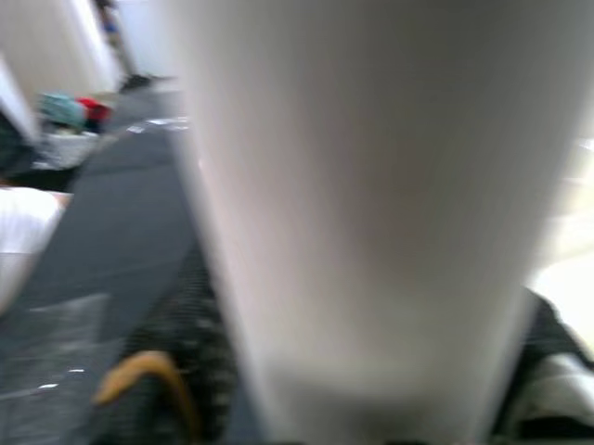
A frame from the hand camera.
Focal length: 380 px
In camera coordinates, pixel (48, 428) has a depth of 21.1 centimetres.
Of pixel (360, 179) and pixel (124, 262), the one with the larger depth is pixel (124, 262).
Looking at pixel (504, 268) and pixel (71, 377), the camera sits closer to pixel (504, 268).
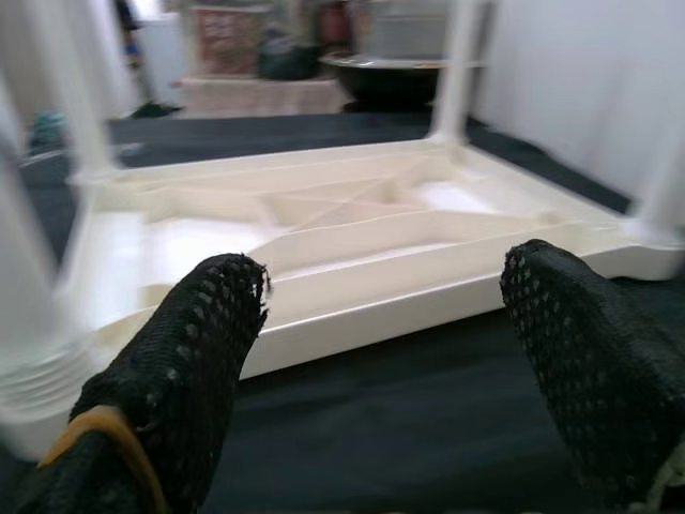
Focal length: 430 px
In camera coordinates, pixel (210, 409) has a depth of 6.8 centimetres.
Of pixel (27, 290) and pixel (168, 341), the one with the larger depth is pixel (27, 290).
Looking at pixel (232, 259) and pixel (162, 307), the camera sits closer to pixel (162, 307).
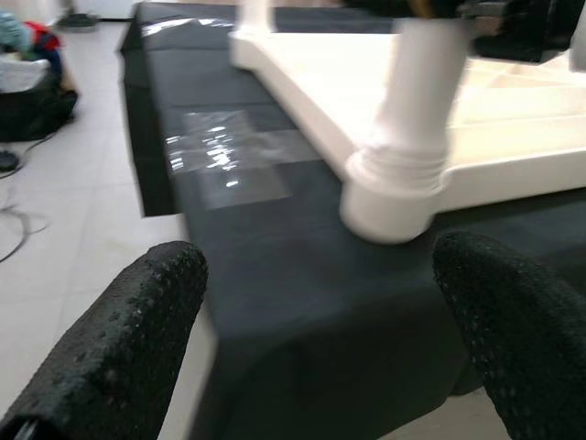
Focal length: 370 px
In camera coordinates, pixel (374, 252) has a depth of 22.0 centimetres.
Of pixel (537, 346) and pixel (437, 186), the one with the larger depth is pixel (437, 186).
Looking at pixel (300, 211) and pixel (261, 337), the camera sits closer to pixel (261, 337).
